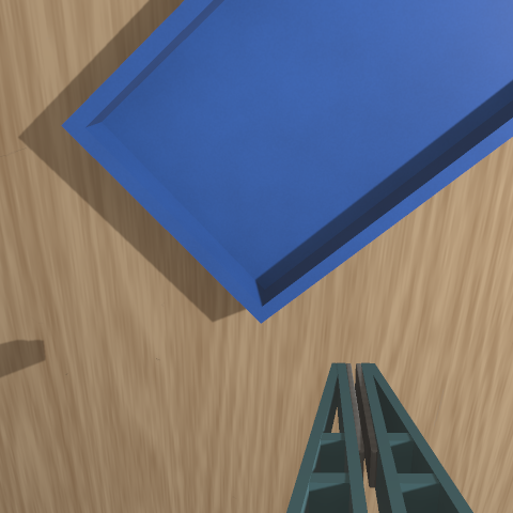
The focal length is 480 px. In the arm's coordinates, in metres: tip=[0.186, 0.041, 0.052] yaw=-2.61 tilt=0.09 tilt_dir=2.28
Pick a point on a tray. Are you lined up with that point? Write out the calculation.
Tray: at (327, 119)
Where the gripper would land: (333, 256)
Offset right in the picture ≈ -0.002 m
Offset up in the picture ≈ 0.046 m
Picture right, in the arm's axes = (cos(yaw), sin(yaw)) = (cos(-2.61), sin(-2.61)) = (-0.862, -0.507)
Picture up, in the arm's axes = (-sin(yaw), cos(yaw)) = (0.507, -0.862)
Move = offset right × picture right + offset up × picture up = -0.002 × (-0.862, -0.507) + 0.046 × (0.507, -0.862) = (0.025, -0.039) m
Target = tip + move = (0.186, 0.041) + (0.025, -0.039) = (0.211, 0.002) m
Distance to move = √(0.025² + (-0.039)²) = 0.046 m
Lined up (within 0.02 m)? 0.046 ≥ 0.02, so no
